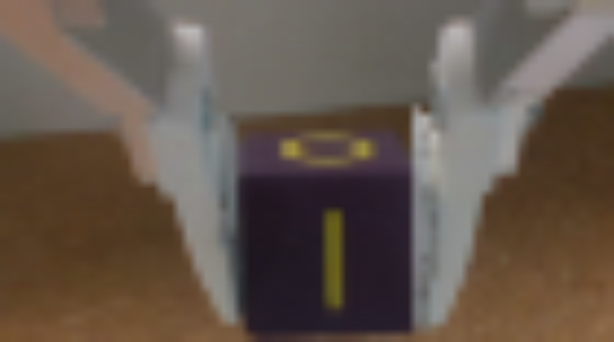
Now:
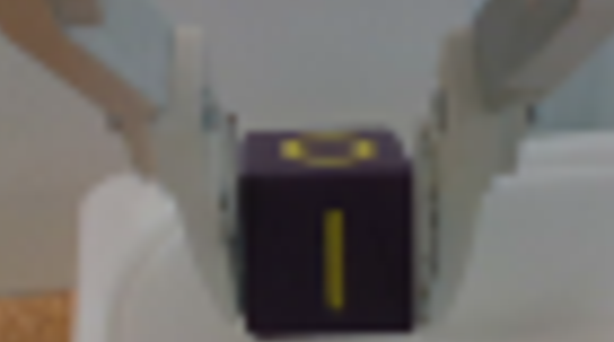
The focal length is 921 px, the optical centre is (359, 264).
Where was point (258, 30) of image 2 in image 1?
out of view
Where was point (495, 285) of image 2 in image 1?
out of view
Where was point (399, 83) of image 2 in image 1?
out of view
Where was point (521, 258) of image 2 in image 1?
out of view
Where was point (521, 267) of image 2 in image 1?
out of view
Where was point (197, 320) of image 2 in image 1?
out of view
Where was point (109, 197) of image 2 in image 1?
out of view
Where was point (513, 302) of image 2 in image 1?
out of view
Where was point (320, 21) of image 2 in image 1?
out of view
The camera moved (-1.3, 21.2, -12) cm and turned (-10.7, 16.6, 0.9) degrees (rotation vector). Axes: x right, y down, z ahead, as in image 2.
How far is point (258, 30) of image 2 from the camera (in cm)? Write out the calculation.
Match in image 1: out of view, so can't triangulate
Estimated depth ≈ 41.0 cm
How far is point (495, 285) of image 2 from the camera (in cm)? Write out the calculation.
Match in image 1: out of view, so can't triangulate
Estimated depth ≈ 41.2 cm
